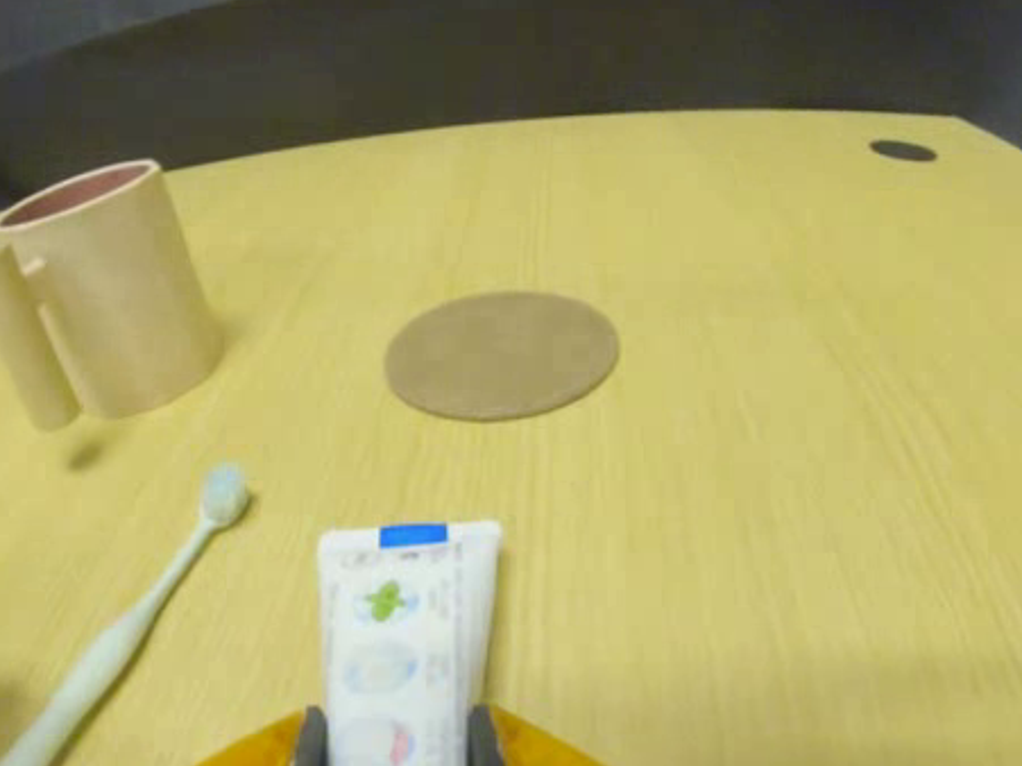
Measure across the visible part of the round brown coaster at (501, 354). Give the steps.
True span ≈ 9.2 cm
Opposite edges: (384, 373), (617, 339)
Span in pixels = √((617 - 384)² + (373 - 339)²) = 235 px
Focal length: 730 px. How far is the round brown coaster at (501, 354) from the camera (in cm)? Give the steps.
Depth = focal length × true span / span in pixels = 730 × 9.2 / 235 = 28.6 cm
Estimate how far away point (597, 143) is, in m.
0.512
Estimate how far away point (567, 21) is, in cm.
53.1
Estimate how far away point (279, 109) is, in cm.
63.6
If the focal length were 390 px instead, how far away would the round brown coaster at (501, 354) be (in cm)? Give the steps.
Depth = focal length × true span / span in pixels = 390 × 9.2 / 235 = 15.3 cm
